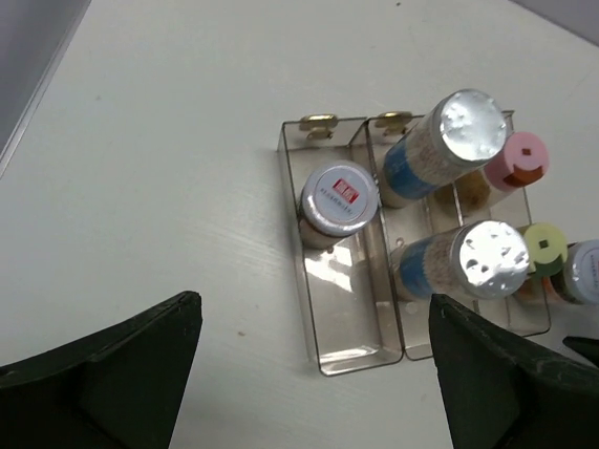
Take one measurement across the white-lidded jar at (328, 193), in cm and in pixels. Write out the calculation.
True size ≈ 6.0 cm
Endpoints: (316, 169), (351, 236)
Size in the image = √((351 - 316)² + (236 - 169)²) = 76 px
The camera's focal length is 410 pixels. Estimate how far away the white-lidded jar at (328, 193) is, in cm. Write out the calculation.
Distance = focal length × true size / size in the image = 410 × 6.0 / 76 = 32.4 cm
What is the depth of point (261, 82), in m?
0.432
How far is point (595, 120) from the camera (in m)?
0.521
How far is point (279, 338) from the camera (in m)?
0.404
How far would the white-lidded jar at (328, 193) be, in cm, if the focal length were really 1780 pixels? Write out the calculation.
Distance = focal length × true size / size in the image = 1780 × 6.0 / 76 = 140.5 cm
